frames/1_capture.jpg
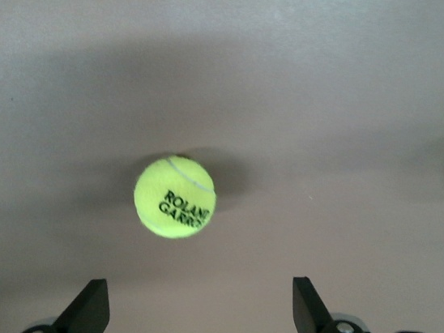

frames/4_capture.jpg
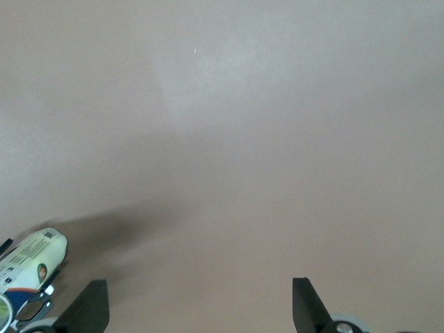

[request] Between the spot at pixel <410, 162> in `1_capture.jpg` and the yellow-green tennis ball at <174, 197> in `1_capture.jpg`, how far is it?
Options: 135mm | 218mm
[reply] 218mm
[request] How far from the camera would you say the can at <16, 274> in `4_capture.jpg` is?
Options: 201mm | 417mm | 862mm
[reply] 417mm
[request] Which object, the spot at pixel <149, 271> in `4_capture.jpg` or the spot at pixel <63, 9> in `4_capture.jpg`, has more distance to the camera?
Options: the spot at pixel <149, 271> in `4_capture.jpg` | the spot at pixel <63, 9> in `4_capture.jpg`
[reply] the spot at pixel <149, 271> in `4_capture.jpg`
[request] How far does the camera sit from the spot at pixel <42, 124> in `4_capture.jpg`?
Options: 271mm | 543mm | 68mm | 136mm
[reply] 543mm
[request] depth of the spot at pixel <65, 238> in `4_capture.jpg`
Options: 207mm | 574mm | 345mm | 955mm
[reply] 574mm
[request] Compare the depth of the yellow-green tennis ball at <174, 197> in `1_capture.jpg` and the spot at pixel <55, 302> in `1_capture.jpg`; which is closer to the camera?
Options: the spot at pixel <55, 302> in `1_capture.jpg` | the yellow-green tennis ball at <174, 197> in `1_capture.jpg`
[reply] the yellow-green tennis ball at <174, 197> in `1_capture.jpg`
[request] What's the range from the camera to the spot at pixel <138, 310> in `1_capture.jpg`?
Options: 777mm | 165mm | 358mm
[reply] 358mm
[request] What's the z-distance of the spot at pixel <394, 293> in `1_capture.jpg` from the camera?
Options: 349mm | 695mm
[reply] 349mm
